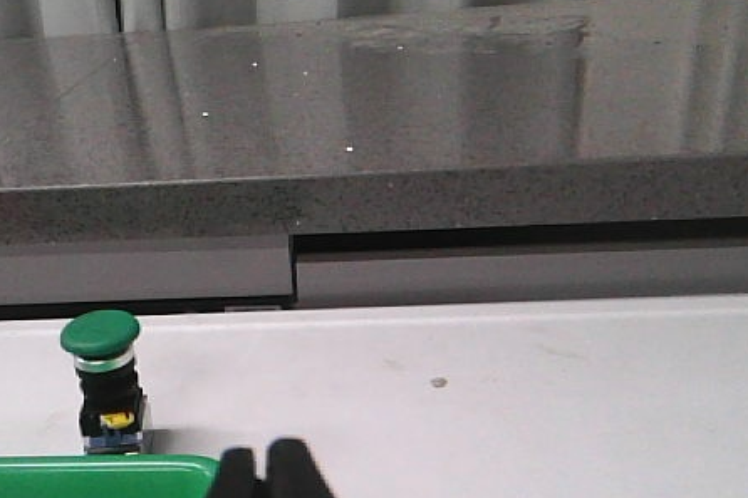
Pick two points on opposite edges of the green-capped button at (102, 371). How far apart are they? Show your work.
True size ≈ 6.9 cm
Edge pixels: (98, 310), (108, 453)
Size in the image = √((108 - 98)² + (453 - 310)²) = 143 px
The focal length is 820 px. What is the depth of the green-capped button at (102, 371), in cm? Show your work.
Distance = focal length · true size / size in the image = 820 · 6.9 / 143 = 39.6 cm
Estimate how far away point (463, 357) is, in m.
0.488
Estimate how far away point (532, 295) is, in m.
0.548
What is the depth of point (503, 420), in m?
0.432
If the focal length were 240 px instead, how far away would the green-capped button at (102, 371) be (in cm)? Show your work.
Distance = focal length · true size / size in the image = 240 · 6.9 / 143 = 11.6 cm
